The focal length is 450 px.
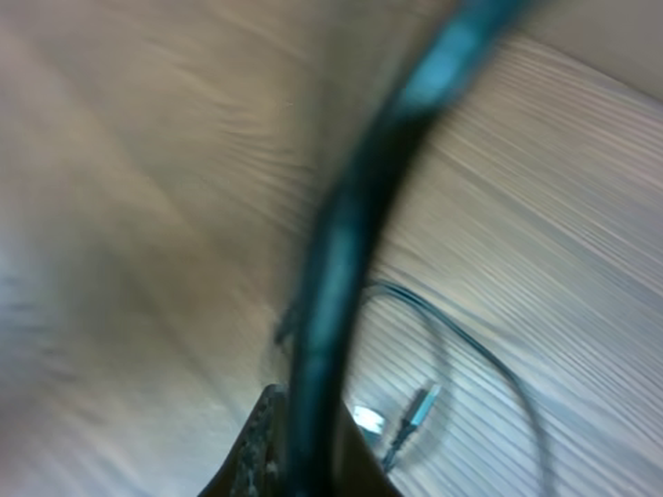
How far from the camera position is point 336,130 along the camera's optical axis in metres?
0.446

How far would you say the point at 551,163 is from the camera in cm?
40.0

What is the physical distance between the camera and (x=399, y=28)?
488mm

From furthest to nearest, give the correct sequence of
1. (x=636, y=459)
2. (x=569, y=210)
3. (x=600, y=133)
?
1. (x=600, y=133)
2. (x=569, y=210)
3. (x=636, y=459)

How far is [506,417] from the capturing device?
0.325 meters

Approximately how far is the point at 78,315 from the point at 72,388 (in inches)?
2.59

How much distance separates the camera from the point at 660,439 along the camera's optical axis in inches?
12.14

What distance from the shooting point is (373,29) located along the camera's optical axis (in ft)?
1.620

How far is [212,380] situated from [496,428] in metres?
0.220

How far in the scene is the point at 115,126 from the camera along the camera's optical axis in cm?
48.9

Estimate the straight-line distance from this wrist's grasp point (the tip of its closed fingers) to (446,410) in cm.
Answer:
26.7

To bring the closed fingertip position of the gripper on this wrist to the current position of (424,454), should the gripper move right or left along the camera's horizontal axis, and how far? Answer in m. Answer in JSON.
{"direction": "right", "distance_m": 0.071}

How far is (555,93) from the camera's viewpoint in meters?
0.428

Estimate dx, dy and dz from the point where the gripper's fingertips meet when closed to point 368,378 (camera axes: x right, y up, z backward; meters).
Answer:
(0.032, -0.066, -0.254)

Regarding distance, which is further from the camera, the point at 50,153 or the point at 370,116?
the point at 50,153

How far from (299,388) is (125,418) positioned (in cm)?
14.8

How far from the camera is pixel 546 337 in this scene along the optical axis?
1.126 ft

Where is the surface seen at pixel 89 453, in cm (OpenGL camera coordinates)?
(-19.6, -16.6, -35.3)

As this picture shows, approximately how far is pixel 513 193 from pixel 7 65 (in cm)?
62.9

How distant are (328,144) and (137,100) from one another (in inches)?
9.28

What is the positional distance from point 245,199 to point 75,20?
0.392 meters

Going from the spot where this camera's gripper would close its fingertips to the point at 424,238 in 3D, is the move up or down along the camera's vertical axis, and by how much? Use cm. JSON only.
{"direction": "up", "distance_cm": 4.3}

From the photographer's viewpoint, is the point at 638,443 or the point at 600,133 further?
the point at 600,133

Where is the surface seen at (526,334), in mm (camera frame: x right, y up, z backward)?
(148, -66, -346)

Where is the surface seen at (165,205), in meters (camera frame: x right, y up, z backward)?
(-0.165, 0.043, -0.438)

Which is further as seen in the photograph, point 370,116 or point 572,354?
point 370,116

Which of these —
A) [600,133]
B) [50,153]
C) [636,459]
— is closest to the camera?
[636,459]
